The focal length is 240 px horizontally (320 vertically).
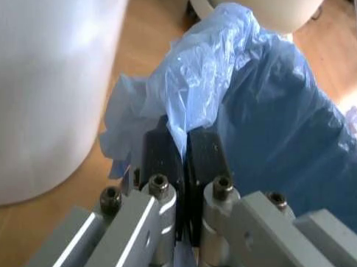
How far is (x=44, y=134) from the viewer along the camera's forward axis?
0.295 metres

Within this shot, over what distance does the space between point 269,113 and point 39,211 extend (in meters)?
0.357

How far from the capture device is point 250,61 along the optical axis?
20.1 cm

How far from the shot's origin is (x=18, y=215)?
354 mm

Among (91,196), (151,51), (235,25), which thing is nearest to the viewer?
(235,25)

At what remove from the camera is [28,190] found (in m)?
0.353

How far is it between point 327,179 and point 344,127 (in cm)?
3.8

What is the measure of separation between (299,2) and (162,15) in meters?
0.411

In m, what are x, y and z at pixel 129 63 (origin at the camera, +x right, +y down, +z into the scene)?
(-0.131, -0.141, 0.630)

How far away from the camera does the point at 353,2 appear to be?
79.69 inches

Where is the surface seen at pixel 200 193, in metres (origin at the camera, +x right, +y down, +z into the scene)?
(0.009, 0.019, 0.101)

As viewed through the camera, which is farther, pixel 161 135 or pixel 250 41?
pixel 250 41

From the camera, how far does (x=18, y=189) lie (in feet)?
1.115

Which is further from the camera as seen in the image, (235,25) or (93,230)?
(235,25)

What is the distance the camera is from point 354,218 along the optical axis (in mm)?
221

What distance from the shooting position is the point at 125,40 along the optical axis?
26.33 inches

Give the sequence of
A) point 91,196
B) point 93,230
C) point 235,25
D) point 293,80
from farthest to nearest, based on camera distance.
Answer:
point 91,196 → point 293,80 → point 235,25 → point 93,230

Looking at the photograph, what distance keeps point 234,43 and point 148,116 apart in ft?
0.261

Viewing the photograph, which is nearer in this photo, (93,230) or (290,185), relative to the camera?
(93,230)

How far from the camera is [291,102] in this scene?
0.726 feet

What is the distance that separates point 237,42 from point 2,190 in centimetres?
35.3

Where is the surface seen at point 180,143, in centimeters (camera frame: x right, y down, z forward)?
(0.1, 0.4, 11.6)

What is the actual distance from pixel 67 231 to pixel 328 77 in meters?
1.281
